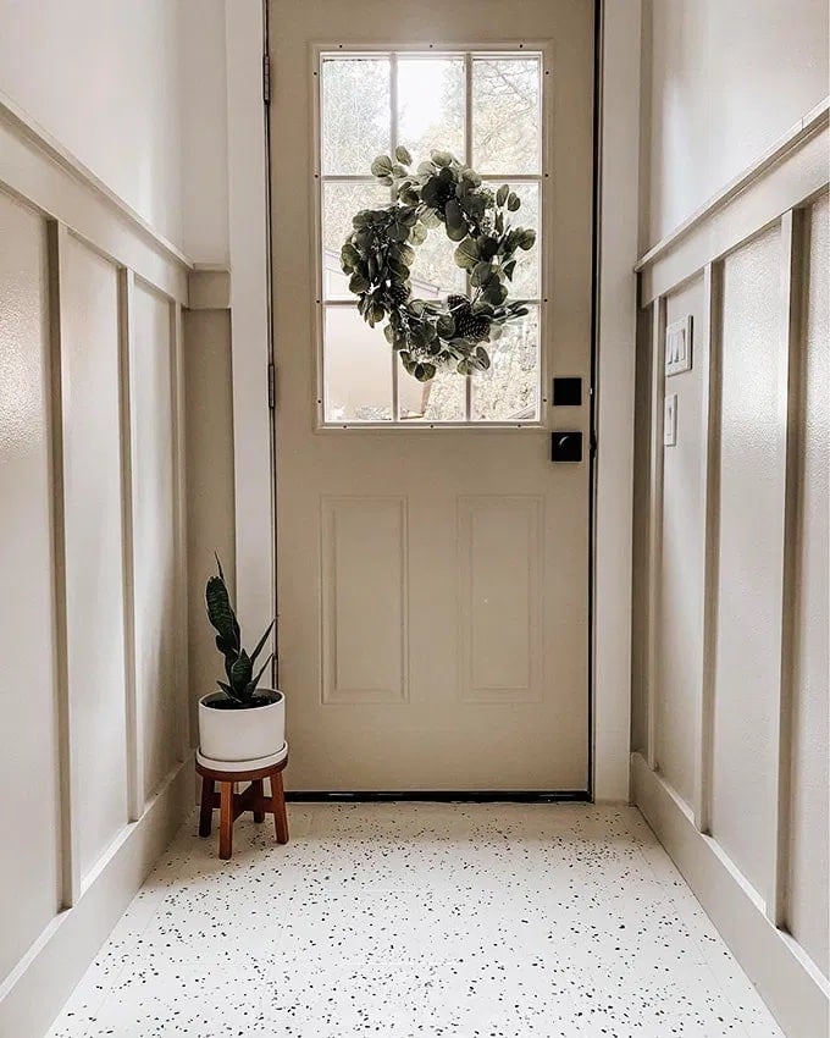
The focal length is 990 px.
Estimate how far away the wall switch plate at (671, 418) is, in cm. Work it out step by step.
Opposite edges: (670, 395), (669, 447)
Physical size ≈ 13.1 cm
Apparent size = √((670 - 669)² + (447 - 395)²) = 52 px
Depth = focal length · physical size / apparent size = 990 · 13.1 / 52 = 249.4 cm
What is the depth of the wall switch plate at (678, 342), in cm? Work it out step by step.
Opposite edges: (679, 319), (678, 375)
Physical size ≈ 13.2 cm
Apparent size = √((679 - 678)² + (375 - 319)²) = 56 px
Depth = focal length · physical size / apparent size = 990 · 13.2 / 56 = 233.4 cm
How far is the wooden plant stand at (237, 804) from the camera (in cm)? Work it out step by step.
Opposite edges: (229, 769), (229, 860)
Physical size ≈ 23.3 cm
Apparent size = 860 - 769 = 91 px
Depth = focal length · physical size / apparent size = 990 · 23.3 / 91 = 253.5 cm
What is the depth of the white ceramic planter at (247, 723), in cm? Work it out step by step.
Opposite edges: (198, 726), (285, 726)
Physical size ≈ 21.8 cm
Apparent size = 285 - 198 = 87 px
Depth = focal length · physical size / apparent size = 990 · 21.8 / 87 = 248.1 cm
